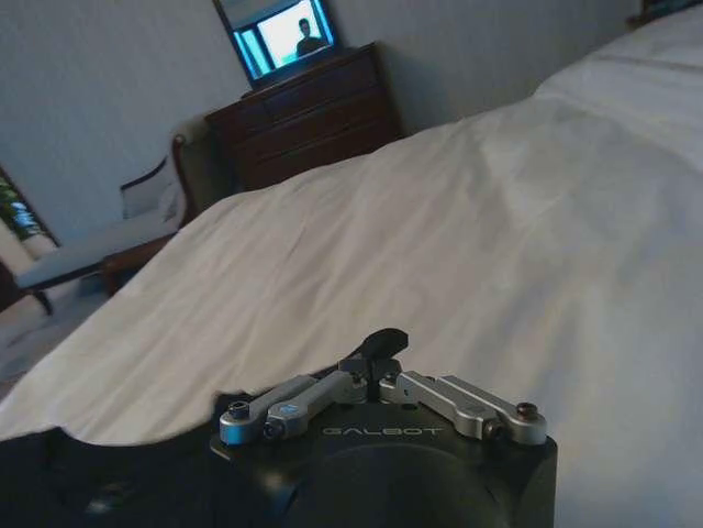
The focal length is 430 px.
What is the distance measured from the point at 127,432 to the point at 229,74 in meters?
3.050

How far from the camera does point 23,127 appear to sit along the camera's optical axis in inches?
133.36

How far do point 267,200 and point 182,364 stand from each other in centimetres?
64.4

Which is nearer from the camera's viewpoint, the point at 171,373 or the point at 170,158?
the point at 171,373

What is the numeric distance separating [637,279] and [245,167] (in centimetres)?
271.2

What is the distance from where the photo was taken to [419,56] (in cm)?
286.8

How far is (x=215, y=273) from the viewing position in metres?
0.819

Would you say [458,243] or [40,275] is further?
[40,275]

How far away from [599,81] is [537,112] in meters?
0.125

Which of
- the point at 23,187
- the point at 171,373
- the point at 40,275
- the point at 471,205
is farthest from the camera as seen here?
the point at 23,187

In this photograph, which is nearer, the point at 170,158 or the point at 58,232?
the point at 170,158

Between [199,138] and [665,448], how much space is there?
2.830 metres

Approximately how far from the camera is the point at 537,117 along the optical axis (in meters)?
0.911

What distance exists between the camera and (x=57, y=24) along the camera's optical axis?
9.843 feet

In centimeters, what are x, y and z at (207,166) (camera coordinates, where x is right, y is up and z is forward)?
(-93.7, 67.5, 288.3)

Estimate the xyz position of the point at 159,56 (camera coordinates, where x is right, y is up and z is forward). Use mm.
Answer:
(-1327, 1495, 3033)

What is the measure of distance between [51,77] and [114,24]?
0.689 metres

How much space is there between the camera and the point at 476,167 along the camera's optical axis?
818 millimetres

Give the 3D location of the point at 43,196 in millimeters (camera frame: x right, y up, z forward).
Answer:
(-2601, 609, 3660)

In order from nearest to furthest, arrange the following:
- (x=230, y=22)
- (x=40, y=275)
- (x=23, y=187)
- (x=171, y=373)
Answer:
(x=171, y=373), (x=230, y=22), (x=40, y=275), (x=23, y=187)

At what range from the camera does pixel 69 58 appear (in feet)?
10.171

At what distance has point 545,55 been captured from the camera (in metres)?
2.780

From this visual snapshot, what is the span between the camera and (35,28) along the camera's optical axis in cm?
302.3
